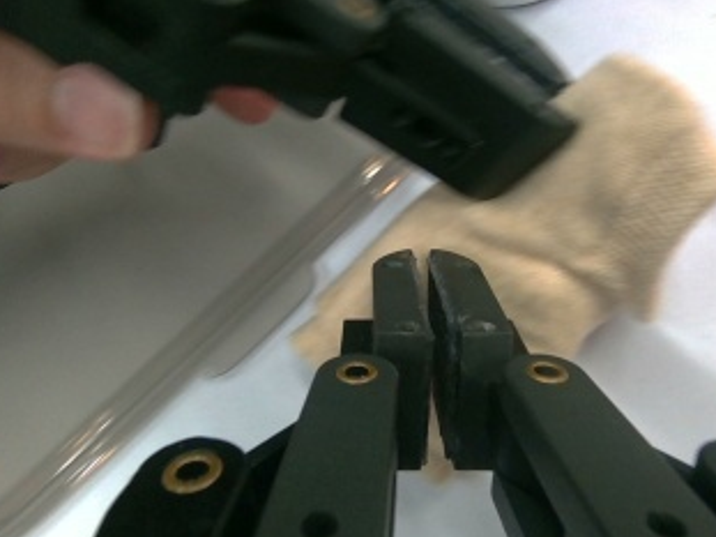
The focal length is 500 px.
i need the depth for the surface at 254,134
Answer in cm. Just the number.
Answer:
17.7
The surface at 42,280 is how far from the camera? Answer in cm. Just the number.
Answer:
17.5
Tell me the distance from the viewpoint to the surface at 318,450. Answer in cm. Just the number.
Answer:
5.4
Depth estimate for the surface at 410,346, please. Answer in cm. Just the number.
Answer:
7.1
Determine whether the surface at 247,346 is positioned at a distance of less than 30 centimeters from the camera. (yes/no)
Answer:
yes
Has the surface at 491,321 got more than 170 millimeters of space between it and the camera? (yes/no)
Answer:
no
